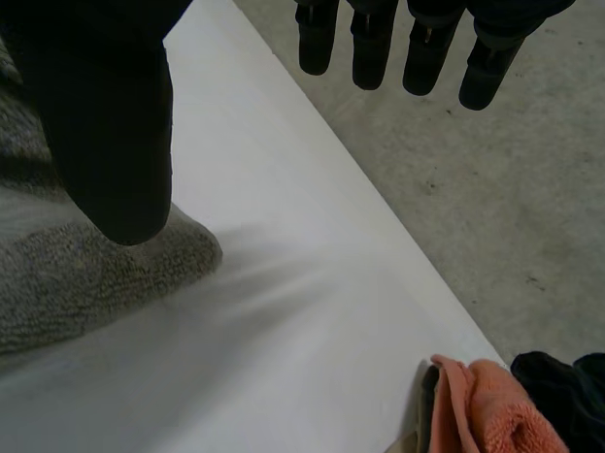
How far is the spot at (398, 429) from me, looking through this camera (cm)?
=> 29.5 cm
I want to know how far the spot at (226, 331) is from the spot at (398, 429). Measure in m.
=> 0.164 m
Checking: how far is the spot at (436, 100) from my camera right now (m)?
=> 0.607 m
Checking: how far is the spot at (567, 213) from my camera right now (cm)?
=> 53.4 cm
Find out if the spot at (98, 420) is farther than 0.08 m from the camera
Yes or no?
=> yes
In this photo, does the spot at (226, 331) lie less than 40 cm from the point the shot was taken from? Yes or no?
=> yes
